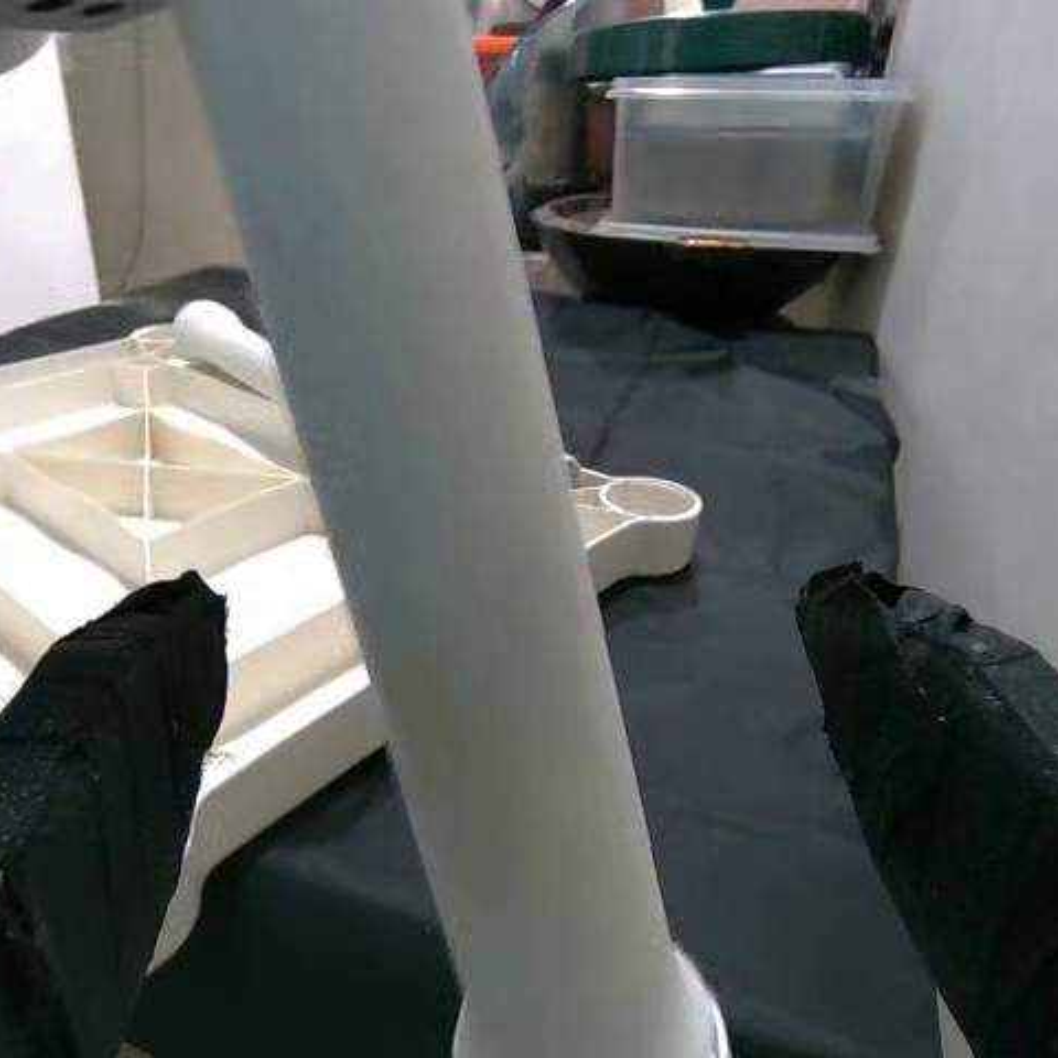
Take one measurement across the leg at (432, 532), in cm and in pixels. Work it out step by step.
Physical span ≈ 3.1 cm
Edge pixels: (335, 559), (571, 495)
Span in the image = √((571 − 335)² + (559 − 495)²) = 245 px
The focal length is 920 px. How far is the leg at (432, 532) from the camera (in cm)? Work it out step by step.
Distance from the camera = focal length × physical span / span in the image = 920 × 3.1 / 245 = 11.6 cm
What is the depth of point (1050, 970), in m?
0.068
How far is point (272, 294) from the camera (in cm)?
10.6
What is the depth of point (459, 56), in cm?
9.9
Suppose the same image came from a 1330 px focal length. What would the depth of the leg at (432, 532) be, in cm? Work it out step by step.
Distance from the camera = focal length × physical span / span in the image = 1330 × 3.1 / 245 = 16.8 cm
